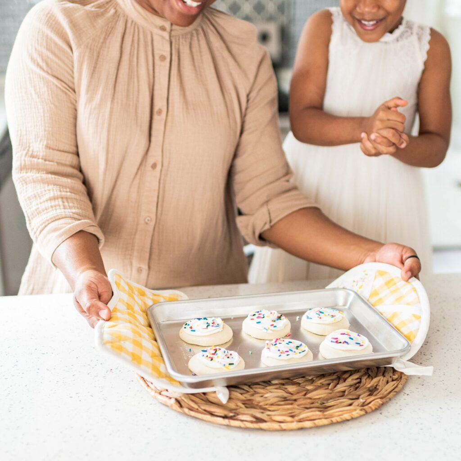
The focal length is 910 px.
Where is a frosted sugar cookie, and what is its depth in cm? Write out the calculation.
Position in the image: (215, 361)
Opposite edges: (187, 363), (243, 359)
Size in the image = √((243 - 187)² + (363 - 359)²) = 56 px
Actual size ≈ 7.0 cm
Distance from the camera = focal length × actual size / size in the image = 910 × 7.0 / 56 = 113.8 cm
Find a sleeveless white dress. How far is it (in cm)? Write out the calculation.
Position in the image: (346, 166)
Opposite edges: (331, 277), (403, 20)
Size in the image = √((403 - 331)² + (277 - 20)²) = 267 px
Actual size ≈ 51.0 cm
Distance from the camera = focal length × actual size / size in the image = 910 × 51.0 / 267 = 173.8 cm
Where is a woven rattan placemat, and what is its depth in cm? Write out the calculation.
Position in the image: (290, 400)
Opposite edges: (155, 398), (403, 385)
Size in the image = √((403 - 155)² + (398 - 385)²) = 248 px
Actual size ≈ 30.4 cm
Distance from the camera = focal length × actual size / size in the image = 910 × 30.4 / 248 = 111.5 cm
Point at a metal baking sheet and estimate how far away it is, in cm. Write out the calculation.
Position in the image: (254, 347)
Opposite edges: (156, 336), (398, 332)
Size in the image = √((398 - 156)² + (336 - 332)²) = 242 px
Actual size ≈ 33.5 cm
Distance from the camera = focal length × actual size / size in the image = 910 × 33.5 / 242 = 126.0 cm
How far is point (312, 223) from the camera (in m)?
1.504
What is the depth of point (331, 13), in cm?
171.1
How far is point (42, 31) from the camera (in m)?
1.431
